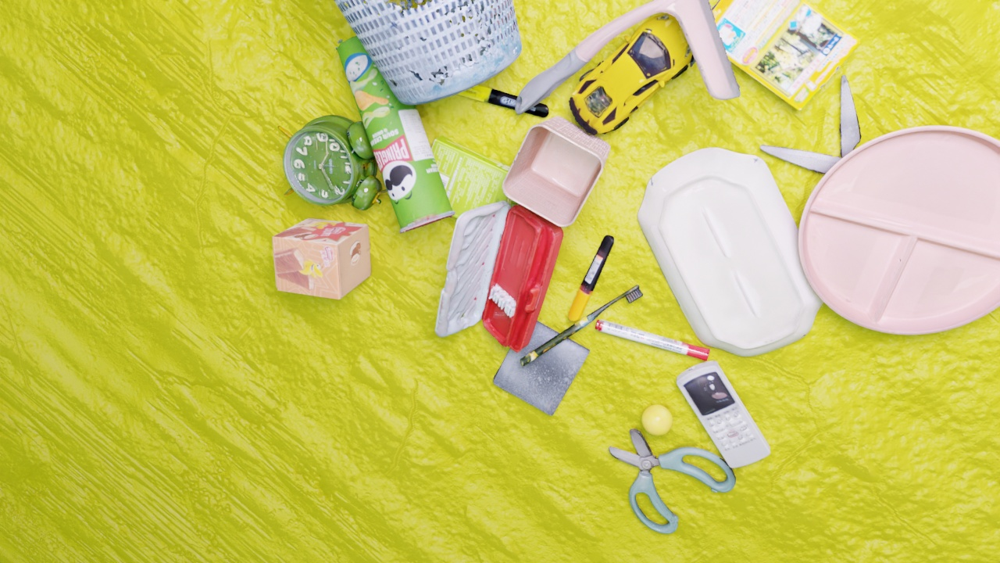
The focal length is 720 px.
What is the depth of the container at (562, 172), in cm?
81.7
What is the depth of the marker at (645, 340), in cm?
91.2
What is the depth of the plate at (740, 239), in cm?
84.0
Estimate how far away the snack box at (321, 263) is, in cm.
95.9
